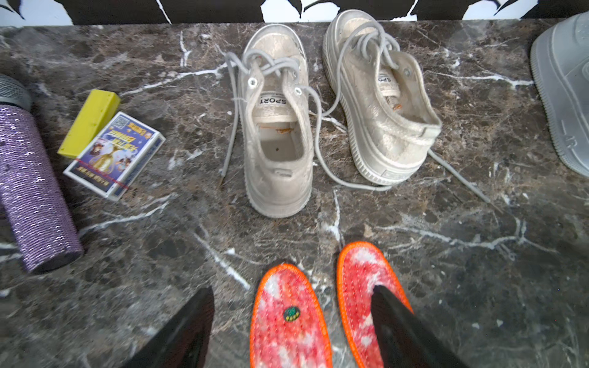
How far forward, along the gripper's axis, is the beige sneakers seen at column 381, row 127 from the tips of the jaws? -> approximately 0.159 metres
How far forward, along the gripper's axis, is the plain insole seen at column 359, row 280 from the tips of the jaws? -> approximately 0.090 metres
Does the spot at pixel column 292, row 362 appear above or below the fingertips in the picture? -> below
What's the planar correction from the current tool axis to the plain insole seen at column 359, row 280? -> right 0.076 metres and down 0.104 metres
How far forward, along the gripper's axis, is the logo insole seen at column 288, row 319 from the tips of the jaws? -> approximately 0.061 metres
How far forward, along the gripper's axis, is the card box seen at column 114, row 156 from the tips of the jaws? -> approximately 0.161 metres
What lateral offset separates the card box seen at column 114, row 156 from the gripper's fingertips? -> left 0.202 metres
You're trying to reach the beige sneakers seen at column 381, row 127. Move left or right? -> right
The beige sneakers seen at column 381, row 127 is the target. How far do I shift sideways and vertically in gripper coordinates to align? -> right 0.099 metres and up 0.033 metres
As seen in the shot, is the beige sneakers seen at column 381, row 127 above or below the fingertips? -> above
